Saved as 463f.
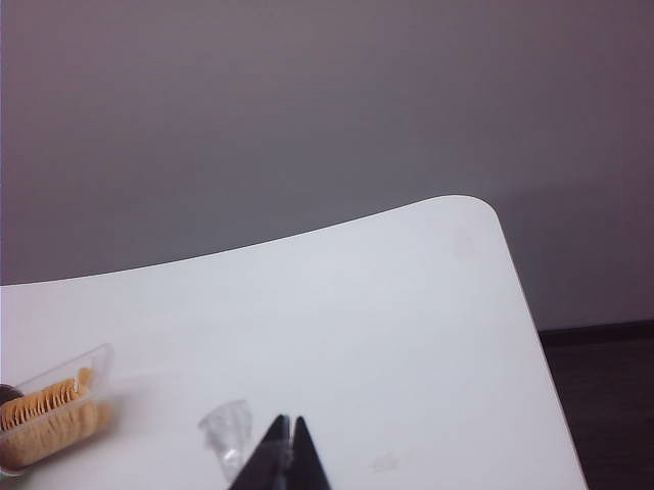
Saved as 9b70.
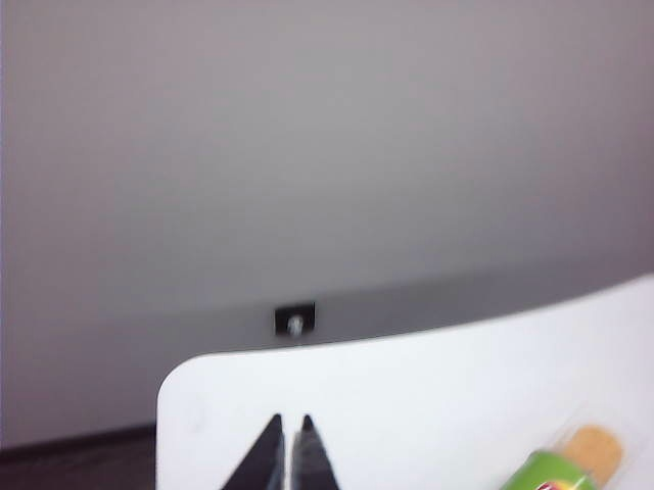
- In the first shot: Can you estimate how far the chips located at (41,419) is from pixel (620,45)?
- 31 in
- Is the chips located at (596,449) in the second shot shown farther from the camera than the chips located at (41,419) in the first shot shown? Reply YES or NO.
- YES
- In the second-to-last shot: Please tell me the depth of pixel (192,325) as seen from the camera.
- 17 in
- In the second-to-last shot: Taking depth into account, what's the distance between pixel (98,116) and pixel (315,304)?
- 23 in
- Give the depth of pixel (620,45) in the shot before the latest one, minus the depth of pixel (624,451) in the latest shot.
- 7 in
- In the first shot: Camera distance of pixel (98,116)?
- 31 in
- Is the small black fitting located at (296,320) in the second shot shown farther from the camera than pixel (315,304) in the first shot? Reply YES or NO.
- YES
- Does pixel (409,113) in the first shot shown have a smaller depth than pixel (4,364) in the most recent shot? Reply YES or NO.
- YES
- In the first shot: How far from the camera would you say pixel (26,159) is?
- 34 in
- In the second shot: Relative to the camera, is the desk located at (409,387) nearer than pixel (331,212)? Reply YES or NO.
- YES
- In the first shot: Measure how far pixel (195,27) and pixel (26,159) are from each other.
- 17 in
